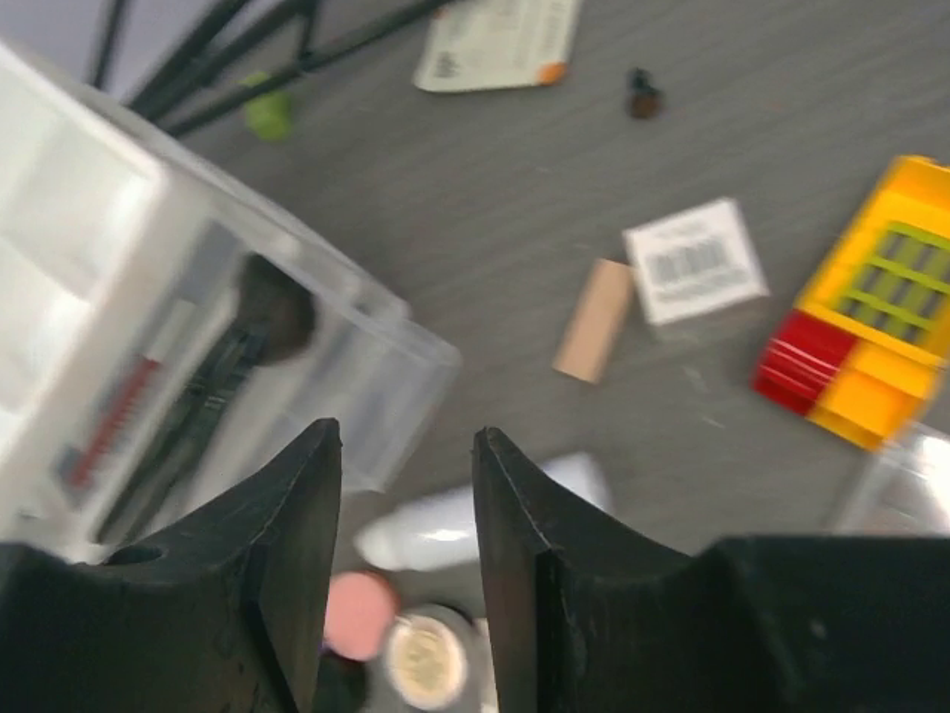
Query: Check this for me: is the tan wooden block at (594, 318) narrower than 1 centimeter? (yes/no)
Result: no
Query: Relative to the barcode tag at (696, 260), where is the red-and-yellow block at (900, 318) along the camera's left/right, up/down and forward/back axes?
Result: right: 10 centimeters, then down: 3 centimeters, then back: 1 centimeter
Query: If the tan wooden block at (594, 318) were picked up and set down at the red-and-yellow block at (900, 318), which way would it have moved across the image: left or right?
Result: right
